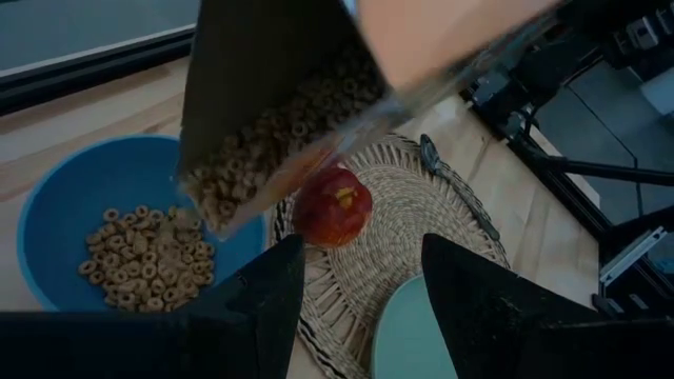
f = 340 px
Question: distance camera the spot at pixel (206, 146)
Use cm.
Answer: 18.7 cm

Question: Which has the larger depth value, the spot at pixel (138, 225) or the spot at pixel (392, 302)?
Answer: The spot at pixel (392, 302)

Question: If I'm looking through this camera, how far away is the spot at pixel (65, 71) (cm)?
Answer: 31.0 cm

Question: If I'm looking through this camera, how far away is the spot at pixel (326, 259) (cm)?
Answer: 37.3 cm

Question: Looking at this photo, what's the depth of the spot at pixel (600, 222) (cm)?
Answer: 73.7 cm

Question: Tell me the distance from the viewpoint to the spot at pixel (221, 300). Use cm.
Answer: 6.3 cm

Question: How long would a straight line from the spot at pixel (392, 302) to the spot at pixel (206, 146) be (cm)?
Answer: 26.1 cm

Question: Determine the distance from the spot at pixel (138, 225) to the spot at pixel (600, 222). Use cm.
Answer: 86.8 cm

